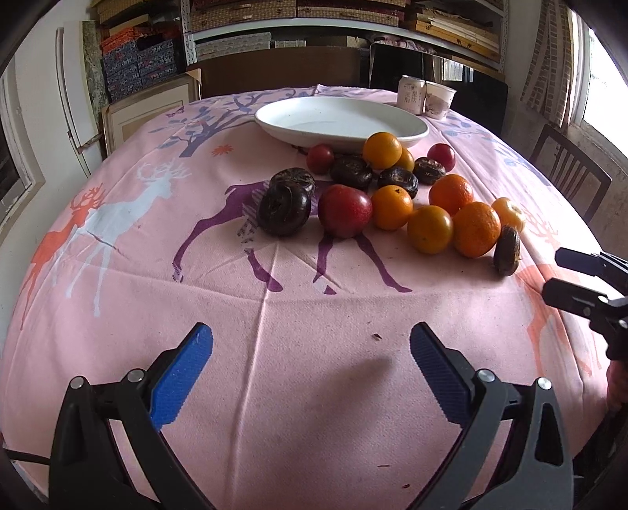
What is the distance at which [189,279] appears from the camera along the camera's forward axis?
15.9 cm

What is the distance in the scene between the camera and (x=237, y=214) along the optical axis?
206mm

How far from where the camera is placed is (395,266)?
0.548 feet

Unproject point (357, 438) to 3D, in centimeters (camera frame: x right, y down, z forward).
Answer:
(2.3, 8.7, 9.1)

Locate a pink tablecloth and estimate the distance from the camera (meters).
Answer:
[314,353], 0.125 meters

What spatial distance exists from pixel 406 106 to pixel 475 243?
1.468 feet

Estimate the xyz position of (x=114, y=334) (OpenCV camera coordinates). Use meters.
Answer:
(-0.142, 0.055, 0.124)

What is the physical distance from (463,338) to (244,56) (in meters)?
1.36

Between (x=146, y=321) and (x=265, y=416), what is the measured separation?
0.342 ft

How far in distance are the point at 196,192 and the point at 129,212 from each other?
0.09 m

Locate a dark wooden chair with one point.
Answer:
(568, 172)

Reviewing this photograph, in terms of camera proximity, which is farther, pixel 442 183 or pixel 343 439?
pixel 442 183

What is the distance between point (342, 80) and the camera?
0.99m

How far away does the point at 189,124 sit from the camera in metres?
0.41

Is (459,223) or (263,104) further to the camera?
(263,104)

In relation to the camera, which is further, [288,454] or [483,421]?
[288,454]

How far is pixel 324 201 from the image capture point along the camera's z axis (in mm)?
170

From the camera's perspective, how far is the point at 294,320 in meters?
0.14

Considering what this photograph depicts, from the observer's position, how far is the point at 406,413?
0.10 metres
